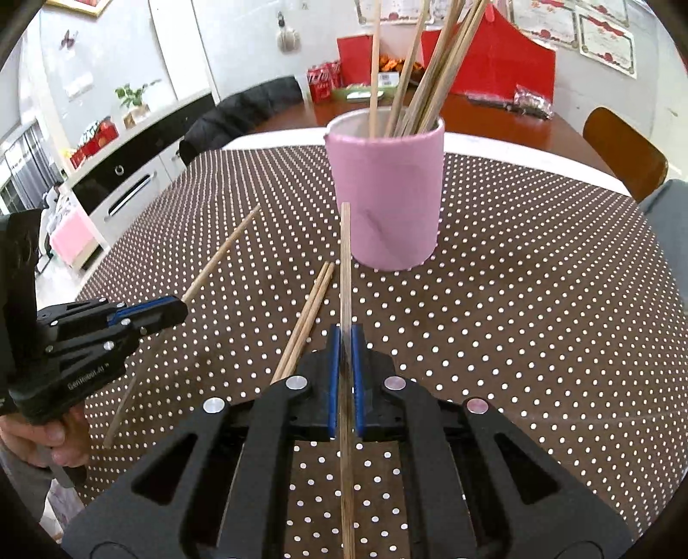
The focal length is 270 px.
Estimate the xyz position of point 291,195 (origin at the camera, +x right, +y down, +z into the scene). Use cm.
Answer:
(-6.7, -8.6, 31.6)

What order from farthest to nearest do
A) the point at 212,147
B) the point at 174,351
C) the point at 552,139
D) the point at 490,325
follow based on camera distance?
the point at 212,147, the point at 552,139, the point at 174,351, the point at 490,325

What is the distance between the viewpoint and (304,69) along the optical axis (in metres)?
0.894

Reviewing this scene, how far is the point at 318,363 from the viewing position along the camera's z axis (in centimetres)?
9.2

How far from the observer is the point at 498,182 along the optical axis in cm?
27.3

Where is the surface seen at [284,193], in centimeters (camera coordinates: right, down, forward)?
(-7.8, -9.0, 32.2)

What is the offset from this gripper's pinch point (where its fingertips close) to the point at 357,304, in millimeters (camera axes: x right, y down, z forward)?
(8, -7, 67)

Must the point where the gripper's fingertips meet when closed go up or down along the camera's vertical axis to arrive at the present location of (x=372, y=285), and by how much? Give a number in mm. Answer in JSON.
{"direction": "up", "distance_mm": 20}

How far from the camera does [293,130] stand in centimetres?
49.9

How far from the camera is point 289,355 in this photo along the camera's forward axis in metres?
0.172

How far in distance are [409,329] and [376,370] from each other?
0.092m

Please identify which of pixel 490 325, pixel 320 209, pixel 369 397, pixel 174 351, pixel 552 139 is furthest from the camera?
pixel 552 139

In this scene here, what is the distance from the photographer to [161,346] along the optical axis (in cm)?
19.3

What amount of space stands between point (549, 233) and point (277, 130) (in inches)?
21.74

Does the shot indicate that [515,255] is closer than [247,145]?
Yes

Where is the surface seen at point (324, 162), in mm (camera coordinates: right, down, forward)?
(-32, -149, 365)

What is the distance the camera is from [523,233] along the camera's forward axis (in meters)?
0.213

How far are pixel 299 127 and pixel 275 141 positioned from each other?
0.262 feet

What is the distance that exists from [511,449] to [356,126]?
0.214 metres

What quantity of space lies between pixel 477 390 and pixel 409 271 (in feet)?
0.351

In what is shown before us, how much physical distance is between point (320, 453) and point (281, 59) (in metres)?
1.279

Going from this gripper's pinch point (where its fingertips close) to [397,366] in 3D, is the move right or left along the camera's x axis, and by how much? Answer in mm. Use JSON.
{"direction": "right", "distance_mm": 32}

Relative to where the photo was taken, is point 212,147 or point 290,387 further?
point 212,147

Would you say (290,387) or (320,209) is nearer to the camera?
(290,387)

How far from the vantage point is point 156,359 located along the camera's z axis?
0.602ft

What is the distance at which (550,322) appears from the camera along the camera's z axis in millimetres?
151

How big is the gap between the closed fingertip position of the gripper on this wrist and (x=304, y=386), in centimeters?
5.4
